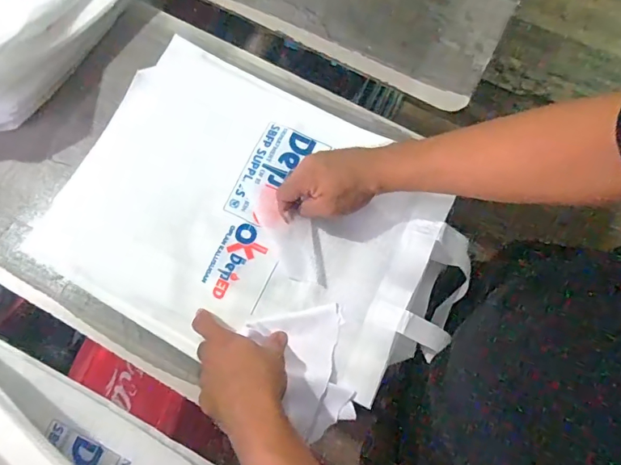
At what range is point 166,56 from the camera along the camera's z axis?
22.77 inches

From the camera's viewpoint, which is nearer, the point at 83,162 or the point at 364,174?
the point at 364,174

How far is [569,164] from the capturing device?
0.37m

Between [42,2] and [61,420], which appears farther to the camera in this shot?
[42,2]

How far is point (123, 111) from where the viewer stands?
563 millimetres

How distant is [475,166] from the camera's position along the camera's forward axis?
1.348ft

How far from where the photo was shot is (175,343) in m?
0.50

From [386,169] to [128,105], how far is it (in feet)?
1.11

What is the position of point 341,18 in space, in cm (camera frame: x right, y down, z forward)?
(4.1, -29.2, 62.7)

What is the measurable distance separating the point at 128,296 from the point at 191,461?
19.0 centimetres

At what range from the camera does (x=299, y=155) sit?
55.6 cm

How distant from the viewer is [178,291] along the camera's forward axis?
1.694 ft

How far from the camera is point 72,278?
50.9 centimetres

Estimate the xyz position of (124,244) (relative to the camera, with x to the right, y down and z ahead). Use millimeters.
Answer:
(-220, 14, 524)

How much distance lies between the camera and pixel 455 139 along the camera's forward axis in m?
0.42

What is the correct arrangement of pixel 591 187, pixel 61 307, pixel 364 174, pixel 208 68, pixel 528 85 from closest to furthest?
pixel 591 187, pixel 364 174, pixel 61 307, pixel 208 68, pixel 528 85

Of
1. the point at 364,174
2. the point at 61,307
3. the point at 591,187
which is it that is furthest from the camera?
the point at 61,307

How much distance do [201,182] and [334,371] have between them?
266 millimetres

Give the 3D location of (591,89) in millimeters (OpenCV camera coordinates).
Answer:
(937, -481, 1606)

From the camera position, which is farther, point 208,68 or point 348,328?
point 208,68

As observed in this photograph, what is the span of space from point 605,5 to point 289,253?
72.97 inches

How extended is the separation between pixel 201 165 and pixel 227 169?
32 millimetres

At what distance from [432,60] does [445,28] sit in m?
0.05
